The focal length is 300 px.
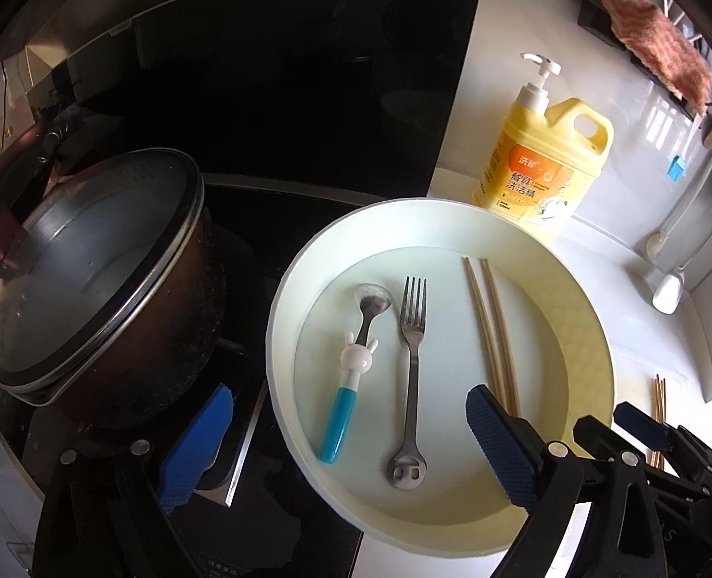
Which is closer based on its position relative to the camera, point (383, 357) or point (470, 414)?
point (470, 414)

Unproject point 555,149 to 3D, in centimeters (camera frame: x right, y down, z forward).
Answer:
(21.5, -15.3, 23.7)

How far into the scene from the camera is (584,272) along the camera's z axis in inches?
13.80

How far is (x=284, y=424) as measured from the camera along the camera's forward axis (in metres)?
0.136

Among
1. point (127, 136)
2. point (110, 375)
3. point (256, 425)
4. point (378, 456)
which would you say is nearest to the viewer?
point (110, 375)

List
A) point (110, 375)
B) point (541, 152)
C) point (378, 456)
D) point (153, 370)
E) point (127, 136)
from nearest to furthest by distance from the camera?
point (110, 375) < point (153, 370) < point (378, 456) < point (541, 152) < point (127, 136)

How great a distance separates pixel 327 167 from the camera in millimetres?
344

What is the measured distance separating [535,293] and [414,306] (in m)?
0.141

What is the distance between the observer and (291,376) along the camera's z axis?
20.3 centimetres

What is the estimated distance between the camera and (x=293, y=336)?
0.710ft

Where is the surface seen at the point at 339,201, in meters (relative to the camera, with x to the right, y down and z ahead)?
(-0.021, -0.113, 0.367)

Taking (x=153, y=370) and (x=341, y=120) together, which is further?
(x=341, y=120)

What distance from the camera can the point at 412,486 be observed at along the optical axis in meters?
0.168

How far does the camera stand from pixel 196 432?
0.073 meters

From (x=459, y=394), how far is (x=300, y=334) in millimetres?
136

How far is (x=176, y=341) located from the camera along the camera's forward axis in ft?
0.424

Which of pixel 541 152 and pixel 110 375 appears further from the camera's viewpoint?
pixel 541 152

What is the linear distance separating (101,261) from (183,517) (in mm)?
234

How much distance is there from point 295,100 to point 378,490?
14.81 inches

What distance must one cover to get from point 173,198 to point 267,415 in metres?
0.177

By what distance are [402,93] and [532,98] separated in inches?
5.42

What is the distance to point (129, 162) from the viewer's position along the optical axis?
0.530 feet

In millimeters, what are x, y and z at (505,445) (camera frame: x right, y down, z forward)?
(47, 48, 74)
